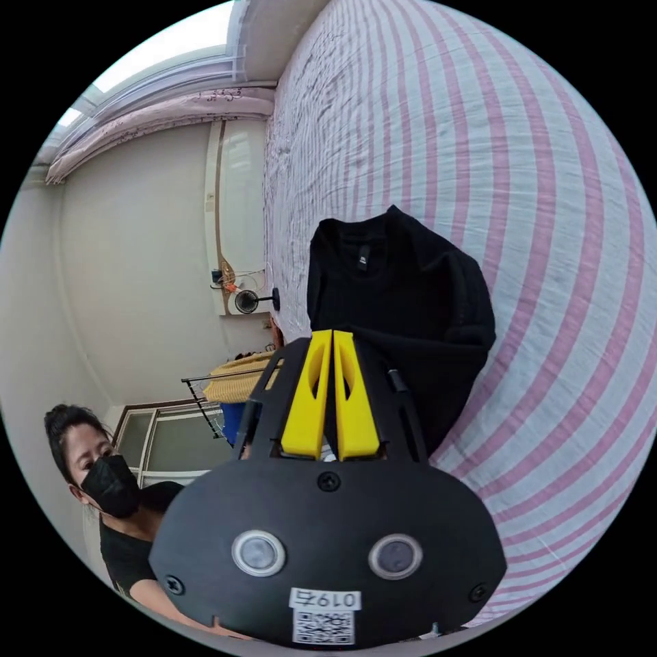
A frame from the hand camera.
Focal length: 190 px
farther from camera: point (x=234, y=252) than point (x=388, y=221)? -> yes
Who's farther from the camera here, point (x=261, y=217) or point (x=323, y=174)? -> point (x=261, y=217)
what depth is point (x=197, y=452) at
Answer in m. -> 1.98 metres
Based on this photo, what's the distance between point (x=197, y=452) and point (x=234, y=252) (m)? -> 2.71 metres
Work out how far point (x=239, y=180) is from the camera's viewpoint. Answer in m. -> 1.54 metres
